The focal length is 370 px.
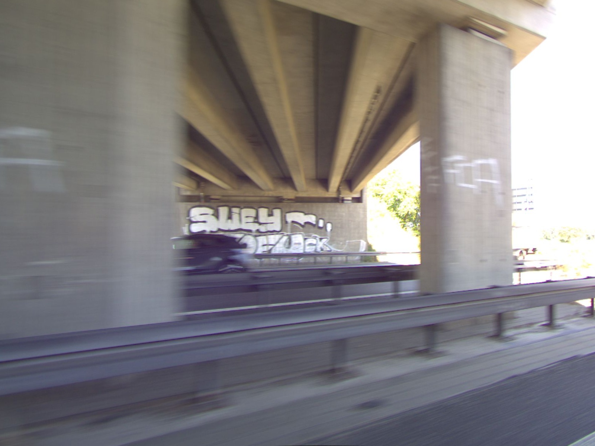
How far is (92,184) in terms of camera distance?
10.7 feet

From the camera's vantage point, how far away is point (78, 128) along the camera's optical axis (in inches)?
127

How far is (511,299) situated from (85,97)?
17.0 ft

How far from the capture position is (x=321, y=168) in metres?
26.2

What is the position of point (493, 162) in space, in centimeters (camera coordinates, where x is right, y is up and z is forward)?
(324, 96, 584)

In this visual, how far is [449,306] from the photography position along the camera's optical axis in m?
4.04

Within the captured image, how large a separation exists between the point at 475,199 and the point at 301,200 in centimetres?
2307

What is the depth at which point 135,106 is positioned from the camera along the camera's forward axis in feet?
11.9

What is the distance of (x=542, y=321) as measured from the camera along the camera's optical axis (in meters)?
5.57

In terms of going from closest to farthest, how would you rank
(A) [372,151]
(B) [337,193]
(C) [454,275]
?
(C) [454,275] → (A) [372,151] → (B) [337,193]

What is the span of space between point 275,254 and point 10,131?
10.8 m

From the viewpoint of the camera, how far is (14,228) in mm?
3036

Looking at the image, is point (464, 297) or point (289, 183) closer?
point (464, 297)

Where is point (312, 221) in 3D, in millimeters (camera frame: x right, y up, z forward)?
(1240, 104, 28844)

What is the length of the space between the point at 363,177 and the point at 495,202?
18920 millimetres

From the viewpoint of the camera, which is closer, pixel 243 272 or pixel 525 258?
pixel 243 272

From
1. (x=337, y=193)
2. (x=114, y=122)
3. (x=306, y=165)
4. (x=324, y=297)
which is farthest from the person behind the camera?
(x=337, y=193)

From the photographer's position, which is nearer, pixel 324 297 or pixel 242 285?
pixel 242 285

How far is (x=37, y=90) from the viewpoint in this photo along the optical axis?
124 inches

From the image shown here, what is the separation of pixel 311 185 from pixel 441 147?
24065mm

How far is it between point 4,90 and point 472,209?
18.6ft

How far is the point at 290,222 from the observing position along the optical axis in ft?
91.9

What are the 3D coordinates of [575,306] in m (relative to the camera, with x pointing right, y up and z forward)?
(5.21, -1.51, 6.50)
